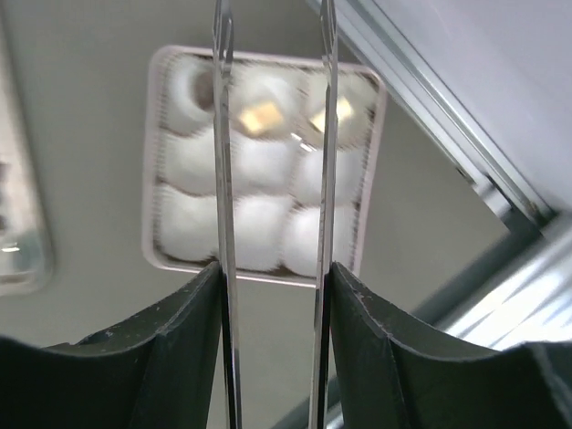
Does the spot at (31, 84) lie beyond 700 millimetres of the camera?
no
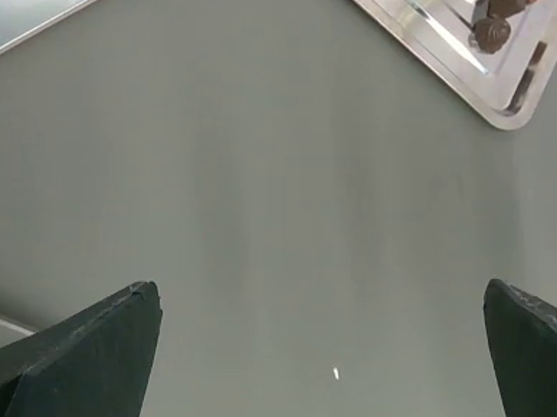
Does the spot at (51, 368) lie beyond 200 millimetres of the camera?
no
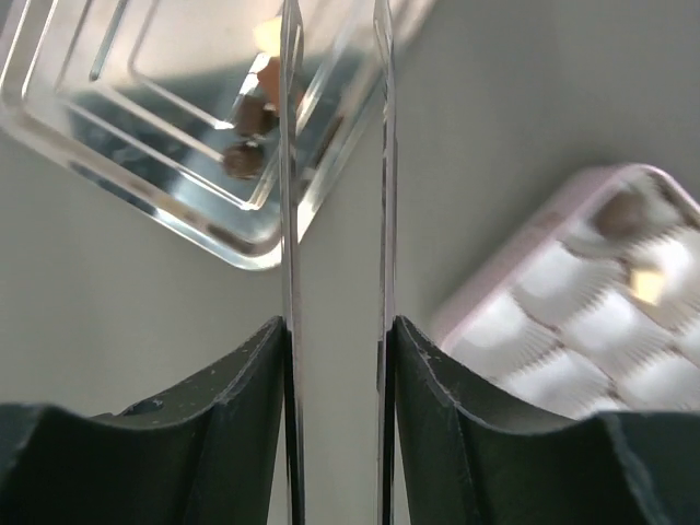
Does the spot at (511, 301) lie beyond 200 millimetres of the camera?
yes
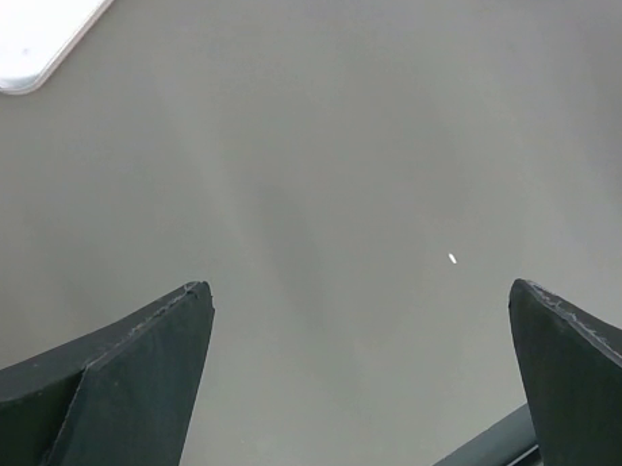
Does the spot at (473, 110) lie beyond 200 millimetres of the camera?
yes
